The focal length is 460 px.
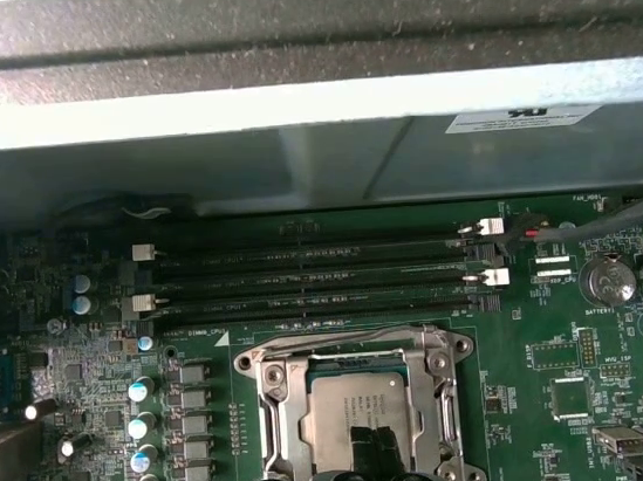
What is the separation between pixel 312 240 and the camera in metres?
0.20

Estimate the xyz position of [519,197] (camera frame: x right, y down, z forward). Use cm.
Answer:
(8.8, -1.9, 20.6)

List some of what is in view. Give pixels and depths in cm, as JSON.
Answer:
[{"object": "green board", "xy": [573, 346], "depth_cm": 20.3}, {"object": "cpu cover", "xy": [353, 351], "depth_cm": 19.9}]

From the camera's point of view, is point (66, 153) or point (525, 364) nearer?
point (66, 153)

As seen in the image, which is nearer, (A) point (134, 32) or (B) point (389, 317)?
(A) point (134, 32)

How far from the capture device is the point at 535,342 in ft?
0.67

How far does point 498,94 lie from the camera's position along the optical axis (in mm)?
57

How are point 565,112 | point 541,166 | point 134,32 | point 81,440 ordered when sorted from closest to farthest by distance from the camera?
point 134,32 → point 565,112 → point 541,166 → point 81,440

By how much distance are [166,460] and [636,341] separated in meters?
0.21

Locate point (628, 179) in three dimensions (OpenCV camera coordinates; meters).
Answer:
(0.131, -0.026, 0.197)

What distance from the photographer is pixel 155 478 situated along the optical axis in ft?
0.64

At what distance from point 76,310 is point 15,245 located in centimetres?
4.4

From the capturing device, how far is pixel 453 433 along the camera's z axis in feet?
0.63

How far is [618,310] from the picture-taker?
0.670ft

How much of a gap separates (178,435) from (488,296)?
0.14 meters

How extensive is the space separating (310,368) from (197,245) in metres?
0.07

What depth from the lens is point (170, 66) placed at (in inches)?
2.22

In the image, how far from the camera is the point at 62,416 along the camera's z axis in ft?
0.65
